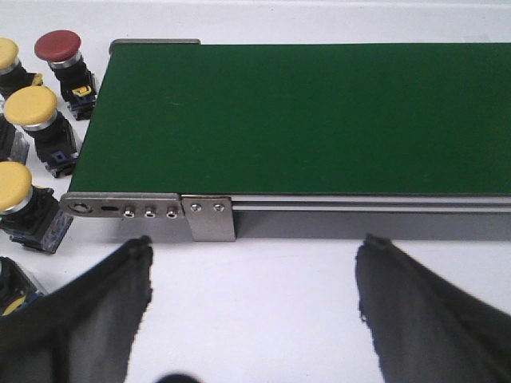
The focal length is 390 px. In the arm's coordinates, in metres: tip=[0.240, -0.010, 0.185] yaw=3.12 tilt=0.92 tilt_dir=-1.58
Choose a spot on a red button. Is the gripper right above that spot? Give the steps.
Red button: at (57, 45)
Spot straight below the gripper: (249, 367)
Error right in the image ~ -0.168 m
Error up in the image ~ 0.234 m
Image right, in the arm's axes = (cos(yaw), sin(yaw)) = (cos(3.12), sin(3.12)) = (-1.000, 0.022)
Image up, in the arm's axes = (-sin(yaw), cos(yaw)) = (-0.022, -1.000)
Move = error right * image right + error up * image up = -0.168 * (-1.000, 0.022) + 0.234 * (-0.022, -1.000) = (0.163, -0.238) m
New position = tip + move = (0.240, -0.010) + (0.163, -0.238) = (0.403, -0.248) m
Distance to move = sqrt(0.163**2 + (-0.238)**2) = 0.288 m
Lined up (within 0.02 m)? 0.288 >= 0.02, so no
